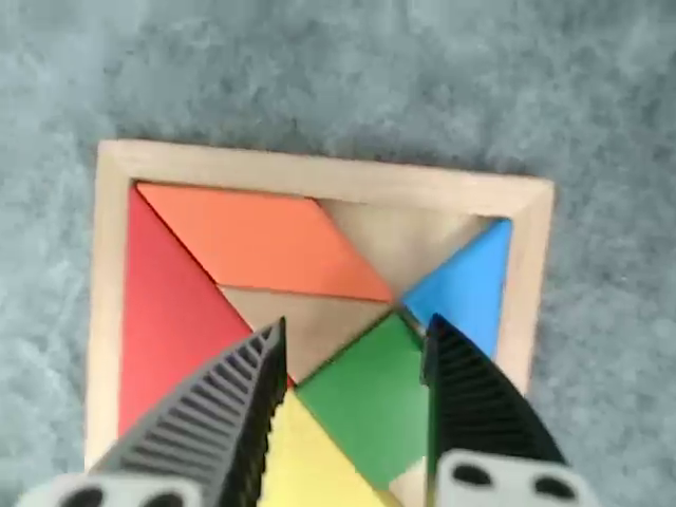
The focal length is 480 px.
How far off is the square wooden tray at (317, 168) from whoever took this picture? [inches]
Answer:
5.4 in
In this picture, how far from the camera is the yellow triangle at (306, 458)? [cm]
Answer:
14.8 cm
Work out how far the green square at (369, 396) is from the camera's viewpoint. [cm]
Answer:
14.4 cm
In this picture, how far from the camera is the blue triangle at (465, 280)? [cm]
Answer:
13.7 cm
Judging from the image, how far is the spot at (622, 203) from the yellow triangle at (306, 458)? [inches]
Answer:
4.7 in
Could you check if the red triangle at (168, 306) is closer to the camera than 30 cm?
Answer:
yes
